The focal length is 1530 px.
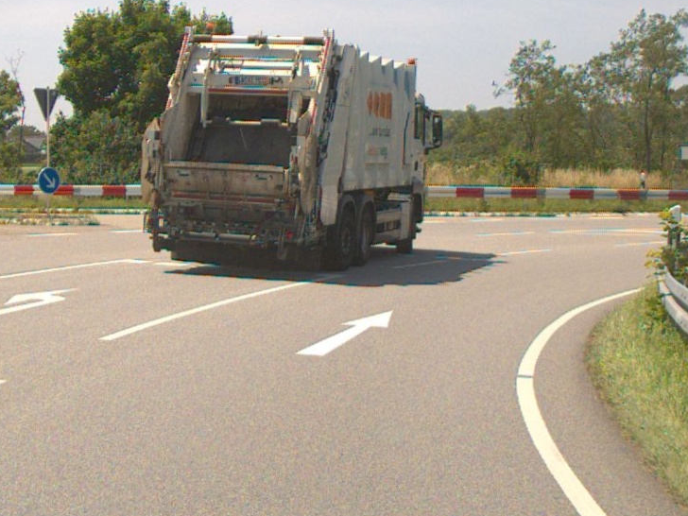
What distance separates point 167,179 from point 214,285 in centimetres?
282

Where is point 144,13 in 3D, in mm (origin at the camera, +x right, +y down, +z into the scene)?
(-8809, -10302, 66699)

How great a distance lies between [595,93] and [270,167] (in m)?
42.1

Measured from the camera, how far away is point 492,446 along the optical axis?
9.09m

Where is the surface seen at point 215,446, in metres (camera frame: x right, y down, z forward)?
(-0.73, 1.02, 8.76)

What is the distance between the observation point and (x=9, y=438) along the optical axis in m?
8.69

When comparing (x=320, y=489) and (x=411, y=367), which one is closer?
(x=320, y=489)

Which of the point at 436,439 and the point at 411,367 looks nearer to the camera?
the point at 436,439

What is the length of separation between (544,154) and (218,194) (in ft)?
134

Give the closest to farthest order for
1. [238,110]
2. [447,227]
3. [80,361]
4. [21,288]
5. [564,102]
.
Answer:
[80,361], [21,288], [238,110], [447,227], [564,102]

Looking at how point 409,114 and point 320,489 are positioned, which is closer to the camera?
point 320,489

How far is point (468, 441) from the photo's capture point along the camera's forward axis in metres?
9.23

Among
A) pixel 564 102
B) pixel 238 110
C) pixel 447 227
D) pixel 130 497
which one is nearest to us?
pixel 130 497

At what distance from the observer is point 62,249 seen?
2617 centimetres

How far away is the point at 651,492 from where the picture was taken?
26.2ft

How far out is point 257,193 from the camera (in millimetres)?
22240

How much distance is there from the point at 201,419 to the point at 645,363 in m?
3.94

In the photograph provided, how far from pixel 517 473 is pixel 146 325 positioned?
7.44 meters

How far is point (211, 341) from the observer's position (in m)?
13.9

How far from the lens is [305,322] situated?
16.2 m

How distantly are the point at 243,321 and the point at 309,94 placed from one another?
750 cm

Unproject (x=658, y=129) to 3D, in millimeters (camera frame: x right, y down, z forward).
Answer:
(13403, -5277, 66395)

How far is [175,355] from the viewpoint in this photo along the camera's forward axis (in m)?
12.9
